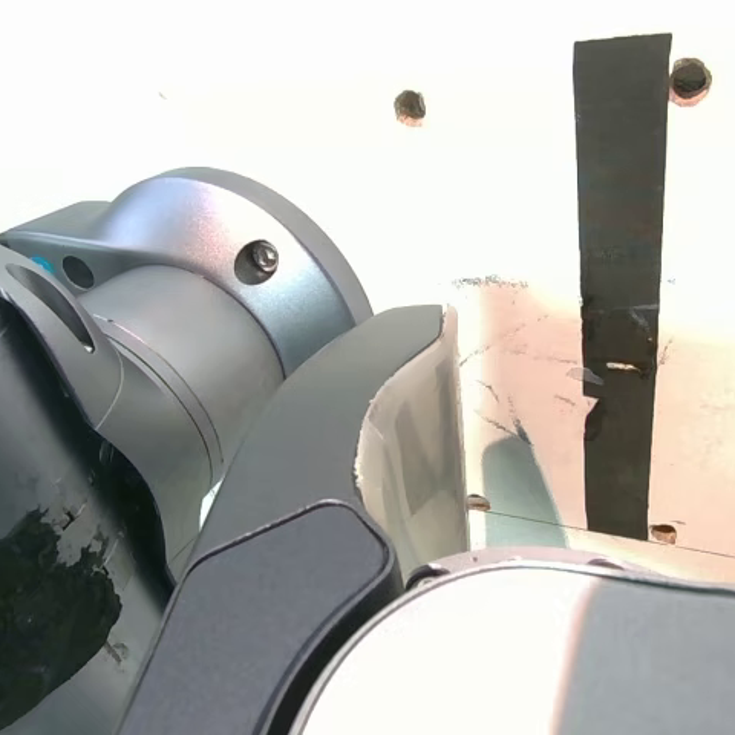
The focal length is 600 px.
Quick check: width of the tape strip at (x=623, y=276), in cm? approx. 2 cm
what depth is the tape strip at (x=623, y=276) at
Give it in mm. approx. 154 mm
